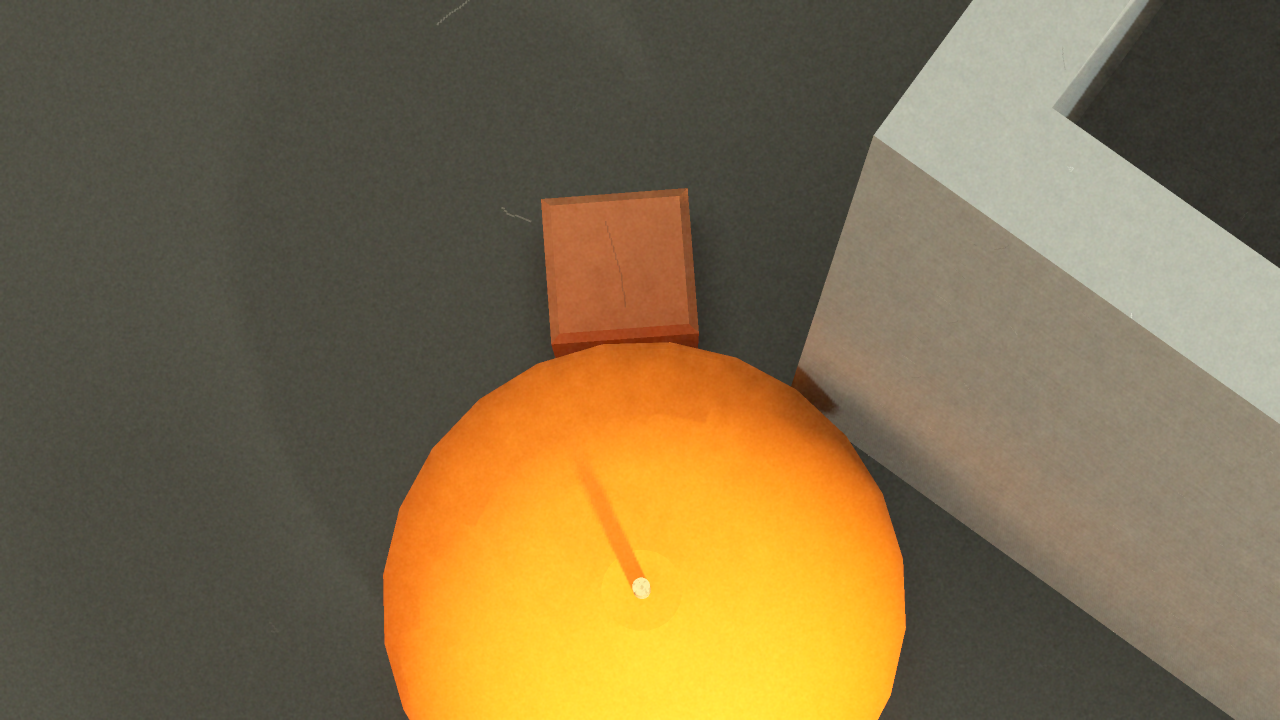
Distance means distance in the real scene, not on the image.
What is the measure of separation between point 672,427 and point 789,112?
94 mm

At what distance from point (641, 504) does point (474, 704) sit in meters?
0.04

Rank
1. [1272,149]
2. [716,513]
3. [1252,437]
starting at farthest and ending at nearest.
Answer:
[1272,149], [716,513], [1252,437]

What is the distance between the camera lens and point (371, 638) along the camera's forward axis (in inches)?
20.00

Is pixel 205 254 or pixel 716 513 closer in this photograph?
pixel 716 513

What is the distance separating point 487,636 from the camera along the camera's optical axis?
1.441ft

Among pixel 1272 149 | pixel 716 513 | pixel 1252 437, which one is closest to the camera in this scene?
pixel 1252 437

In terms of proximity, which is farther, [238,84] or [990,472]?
[238,84]

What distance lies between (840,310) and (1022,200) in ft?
0.35

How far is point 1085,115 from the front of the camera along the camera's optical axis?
20.28 inches

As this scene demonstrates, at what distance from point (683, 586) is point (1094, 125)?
13.0 centimetres

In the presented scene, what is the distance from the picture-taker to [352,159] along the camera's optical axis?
0.52 metres

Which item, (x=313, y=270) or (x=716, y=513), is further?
(x=313, y=270)

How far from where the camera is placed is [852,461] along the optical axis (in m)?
0.46

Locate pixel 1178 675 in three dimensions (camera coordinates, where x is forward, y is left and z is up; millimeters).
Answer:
(502, -89, -52)

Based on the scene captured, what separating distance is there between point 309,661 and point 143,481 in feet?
0.14

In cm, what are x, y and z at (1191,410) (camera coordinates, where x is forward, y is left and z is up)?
(31.1, -5.7, -0.5)

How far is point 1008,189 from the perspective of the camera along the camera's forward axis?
0.29m

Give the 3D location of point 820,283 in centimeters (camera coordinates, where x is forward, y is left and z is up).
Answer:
(51.5, -3.1, 1.3)

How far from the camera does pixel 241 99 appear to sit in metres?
0.52

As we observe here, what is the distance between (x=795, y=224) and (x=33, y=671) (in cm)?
14.9

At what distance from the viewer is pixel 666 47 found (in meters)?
0.52

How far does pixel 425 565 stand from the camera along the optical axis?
448 mm
